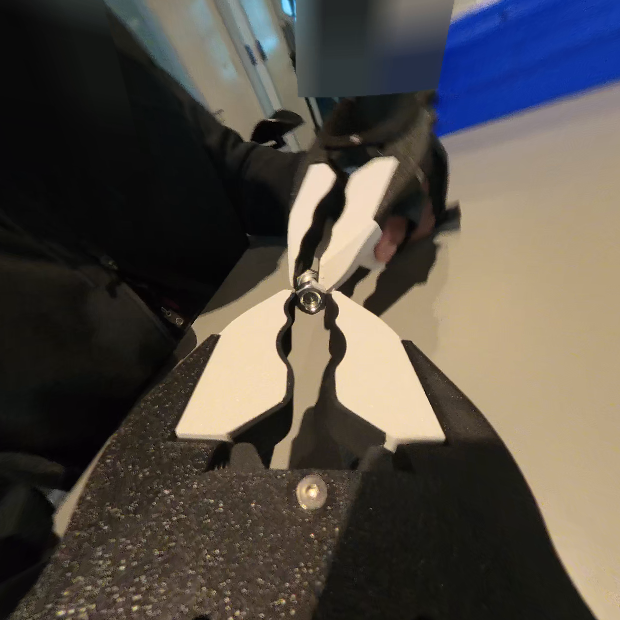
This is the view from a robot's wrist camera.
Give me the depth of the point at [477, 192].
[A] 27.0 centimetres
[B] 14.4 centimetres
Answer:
A
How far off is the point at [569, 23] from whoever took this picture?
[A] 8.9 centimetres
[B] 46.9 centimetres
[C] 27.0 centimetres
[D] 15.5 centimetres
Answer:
C
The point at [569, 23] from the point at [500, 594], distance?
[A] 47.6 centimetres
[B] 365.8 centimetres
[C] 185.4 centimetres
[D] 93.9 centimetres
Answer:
A
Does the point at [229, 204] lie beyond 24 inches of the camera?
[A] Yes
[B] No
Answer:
B
